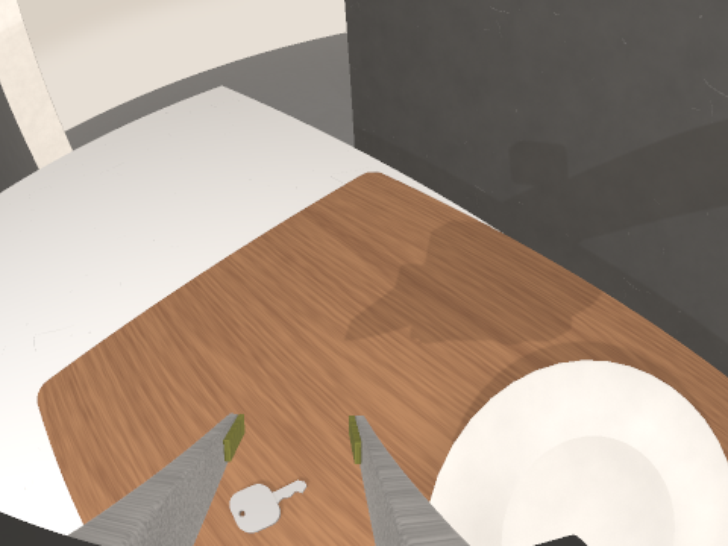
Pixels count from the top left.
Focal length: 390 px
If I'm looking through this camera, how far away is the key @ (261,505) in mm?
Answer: about 196 mm
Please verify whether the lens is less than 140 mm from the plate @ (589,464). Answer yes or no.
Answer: no
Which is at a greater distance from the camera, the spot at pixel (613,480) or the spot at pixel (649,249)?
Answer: the spot at pixel (649,249)
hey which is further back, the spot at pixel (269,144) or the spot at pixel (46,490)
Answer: the spot at pixel (269,144)
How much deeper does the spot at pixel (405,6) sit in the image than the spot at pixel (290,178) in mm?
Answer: about 236 mm
